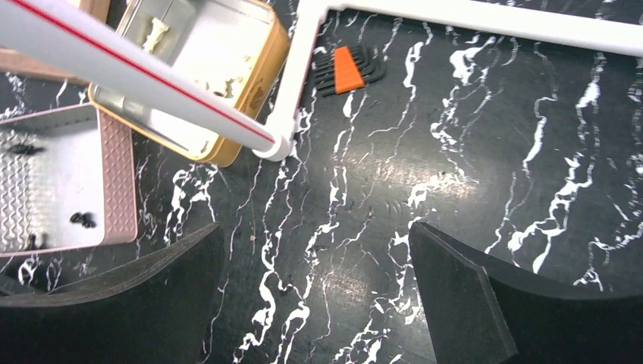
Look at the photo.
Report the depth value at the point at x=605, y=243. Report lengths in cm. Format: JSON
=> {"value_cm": 31.4}
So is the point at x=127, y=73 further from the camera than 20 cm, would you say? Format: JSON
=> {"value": false}
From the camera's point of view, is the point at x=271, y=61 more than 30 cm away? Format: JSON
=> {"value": true}
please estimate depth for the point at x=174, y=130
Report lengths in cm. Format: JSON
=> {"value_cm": 41.6}
